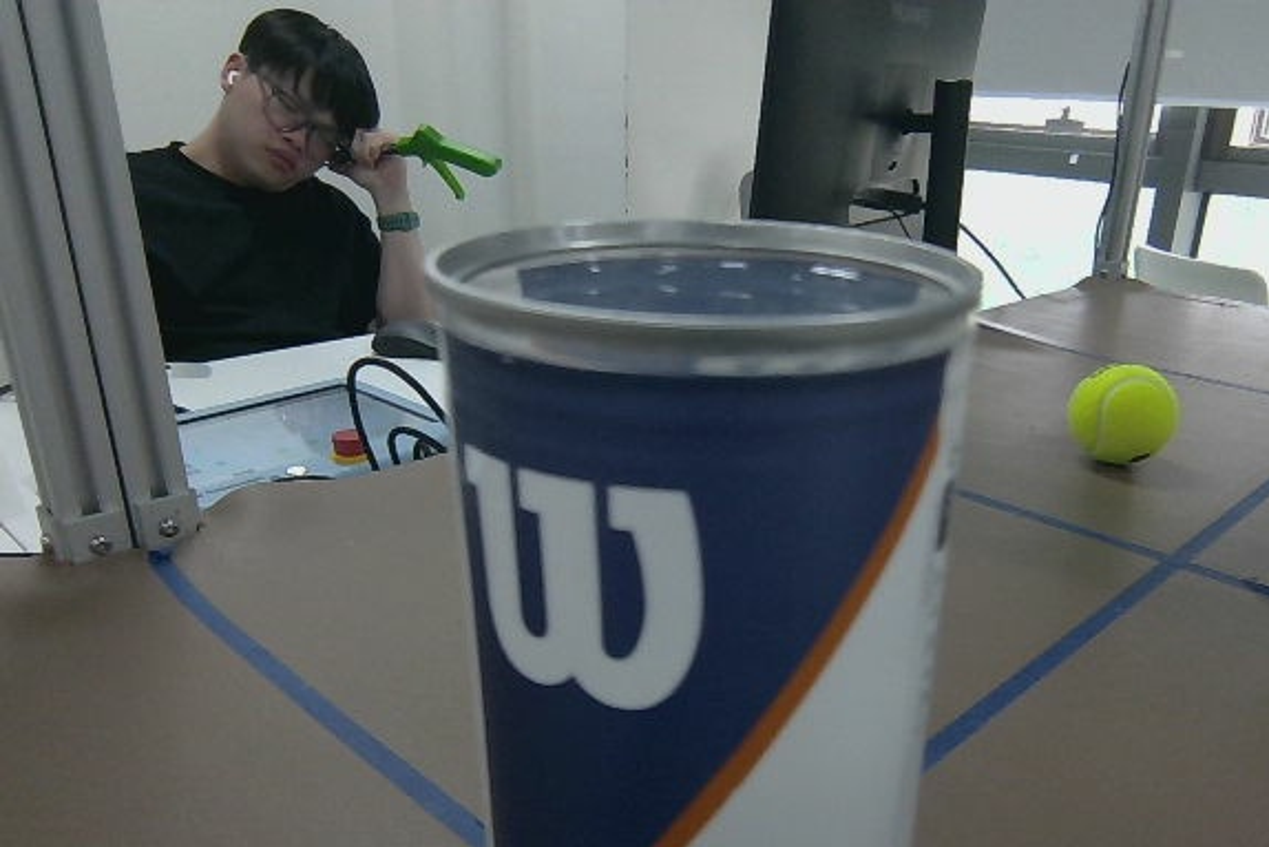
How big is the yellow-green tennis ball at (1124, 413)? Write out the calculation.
True size ≈ 6.3 cm
Endpoints: (1124, 366), (1124, 463)
Apparent size = 463 - 366 = 97 px
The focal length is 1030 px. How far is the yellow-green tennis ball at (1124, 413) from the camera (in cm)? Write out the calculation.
Depth = focal length · true size / apparent size = 1030 · 6.3 / 97 = 66.9 cm
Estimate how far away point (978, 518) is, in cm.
60.2
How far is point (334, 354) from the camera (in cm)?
123.9
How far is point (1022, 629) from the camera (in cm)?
48.5
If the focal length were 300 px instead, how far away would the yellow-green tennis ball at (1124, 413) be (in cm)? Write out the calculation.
Depth = focal length · true size / apparent size = 300 · 6.3 / 97 = 19.5 cm
